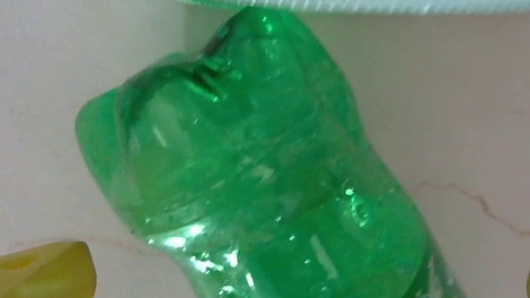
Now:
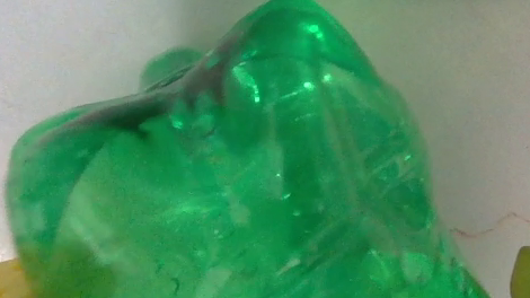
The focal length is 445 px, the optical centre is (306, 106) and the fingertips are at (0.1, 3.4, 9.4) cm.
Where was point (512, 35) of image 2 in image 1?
[409, 47]
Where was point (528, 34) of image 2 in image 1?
[420, 45]
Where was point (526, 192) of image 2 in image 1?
[435, 164]
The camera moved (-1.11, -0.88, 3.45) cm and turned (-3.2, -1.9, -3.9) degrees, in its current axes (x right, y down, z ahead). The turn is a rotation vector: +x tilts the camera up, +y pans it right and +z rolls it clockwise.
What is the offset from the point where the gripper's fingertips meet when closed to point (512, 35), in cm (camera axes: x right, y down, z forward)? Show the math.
Same point in image 1: (409, 47)
Lens distortion: small
Corrected for the turn = (409, 47) rotated by (3.2, 1.9, 3.9) degrees = (430, 29)
Disparity in x = 430 − 512 = -82 px
Pixels from centre = 430 − 306 = 124 px
Depth = (focal length × move right − pixels from centre × move ahead) ÷ disparity = (445 × (-1.11) − 124 × 3.45) ÷ (-82) = (-493.95 − 427.8) ÷ (-82) = -921.75 ÷ (-82) = 11.2 cm
Right of the camera = (x − centre x) × depth ÷ focal length = (512 − 306) × 11.2 ÷ 445 = 5.2 cm
Down from the camera = (y − centre y) × depth ÷ focal length = (35 − 106) × 11.2 ÷ 445 = -1.8 cm
From the fingertips = (right, down, depth) − fingertips = (5.2, -1.8, 11.2) − (0.1, 3.4, 9.4) = (5.1, -5.2, 1.8) cm
Between the fingers? no
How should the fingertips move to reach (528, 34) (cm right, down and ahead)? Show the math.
Same point in image 1: (420, 45)
Lens distortion: small
Corrected for the turn = (420, 45) rotated by (3.2, 1.9, 3.9) degrees = (442, 27)
Disparity in x = 442 − 528 = -86 px
Pixels from centre = 442 − 306 = 136 px
Depth = (focal length × move right − pixels from centre × move ahead) ÷ disparity = (445 × (-1.11) − 136 × 3.45) ÷ (-86) = (-493.95 − 469.2) ÷ (-86) = -963.15 ÷ (-86) = 11.2 cm
Right of the camera = (x − centre x) × depth ÷ focal length = (528 − 306) × 11.2 ÷ 445 = 5.6 cm
Down from the camera = (y − centre y) × depth ÷ focal length = (34 − 106) × 11.2 ÷ 445 = -1.8 cm
From the fingertips = (right, down, depth) − fingertips = (5.6, -1.8, 11.2) − (0.1, 3.4, 9.4) = (5.5, -5.2, 1.8) cm
Between the fingers? no
